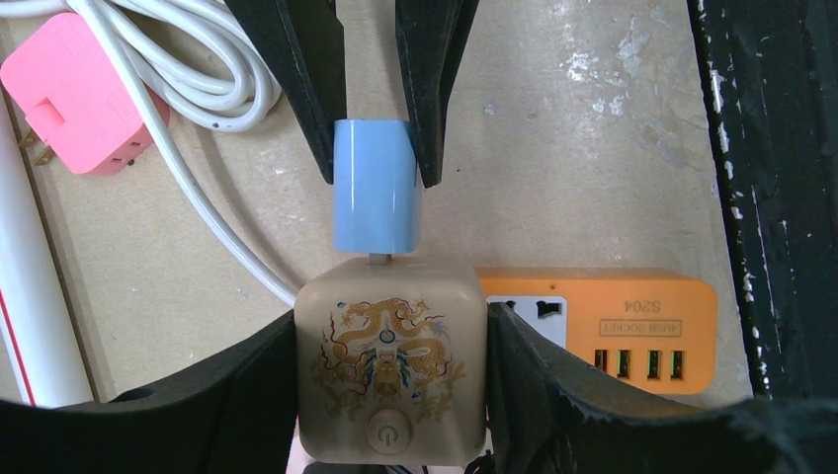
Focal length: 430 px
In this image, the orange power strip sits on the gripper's right.
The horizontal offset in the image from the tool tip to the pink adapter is 16.3 cm left.
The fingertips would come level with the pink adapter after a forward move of 10.8 cm.
